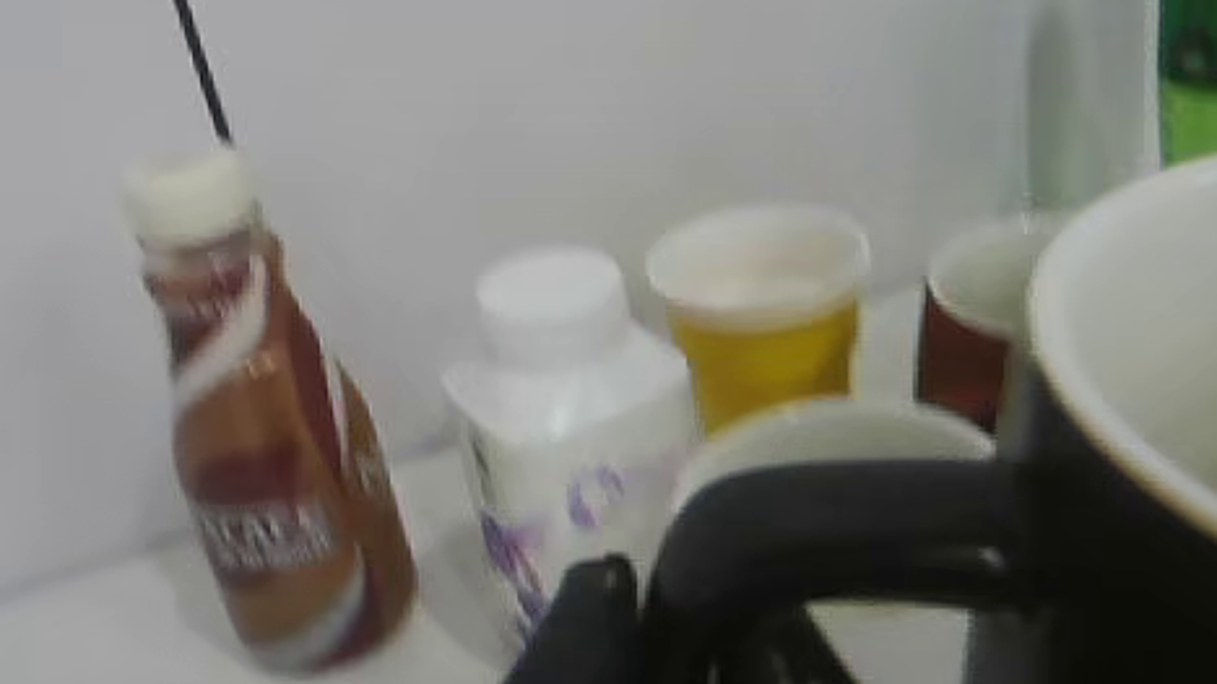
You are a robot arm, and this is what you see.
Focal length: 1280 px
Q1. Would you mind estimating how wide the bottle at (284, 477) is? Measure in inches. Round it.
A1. Looks like 2 in.

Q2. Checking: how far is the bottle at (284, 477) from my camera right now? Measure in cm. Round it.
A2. 36 cm from the camera.

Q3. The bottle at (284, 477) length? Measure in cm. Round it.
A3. About 15 cm, I think.

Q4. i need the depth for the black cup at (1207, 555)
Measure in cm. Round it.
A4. That's 8 cm.

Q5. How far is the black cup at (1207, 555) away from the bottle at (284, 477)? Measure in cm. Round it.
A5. Close to 31 cm.

